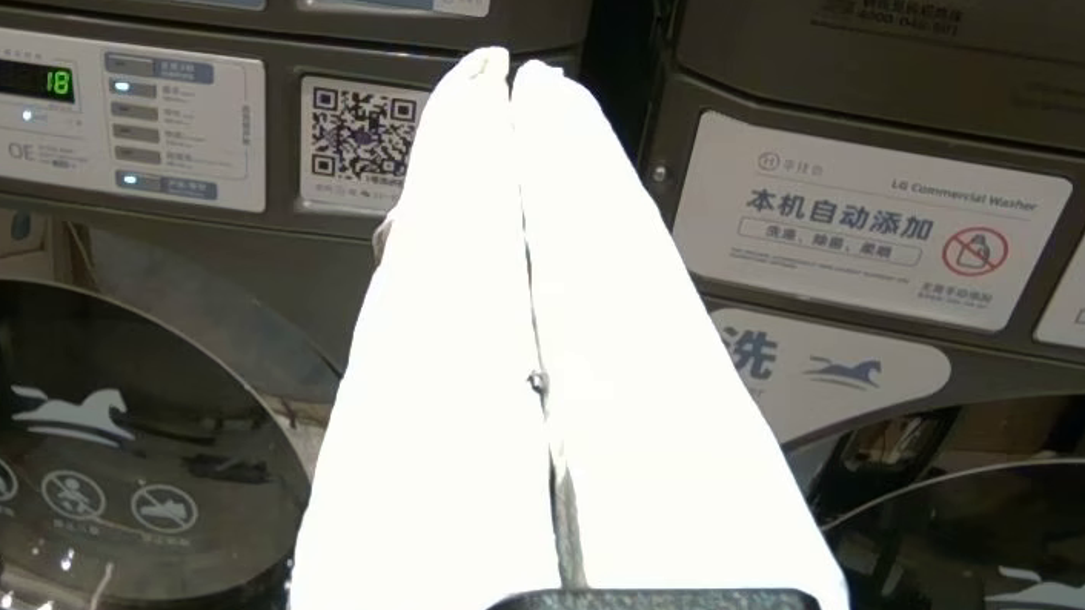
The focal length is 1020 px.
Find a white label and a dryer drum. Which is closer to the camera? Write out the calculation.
White label: pixel (836, 222), depth ≈ 56.2 cm
Dryer drum: pixel (65, 467), depth ≈ 80.1 cm
Compare the depths: 56.2 < 80.1
Closer to the camera: white label
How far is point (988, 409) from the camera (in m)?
0.614
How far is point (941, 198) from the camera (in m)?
0.542
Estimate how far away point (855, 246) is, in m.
0.568
